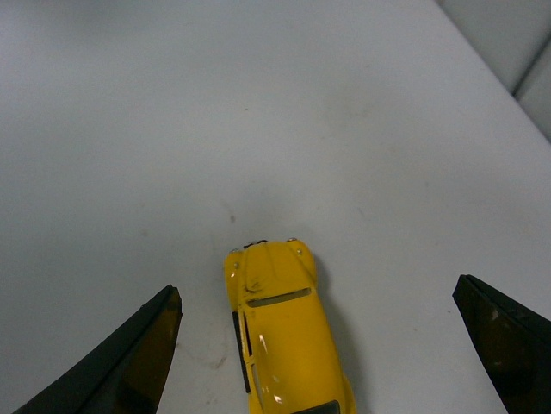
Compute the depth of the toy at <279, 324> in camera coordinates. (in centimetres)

approximately 15.0 cm

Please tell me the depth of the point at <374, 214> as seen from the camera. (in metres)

approximately 0.227 m

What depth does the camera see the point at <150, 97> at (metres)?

approximately 0.270 m

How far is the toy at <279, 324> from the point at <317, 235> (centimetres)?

approximately 7.9 cm

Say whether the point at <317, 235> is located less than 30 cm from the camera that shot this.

yes

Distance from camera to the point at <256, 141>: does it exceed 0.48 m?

no

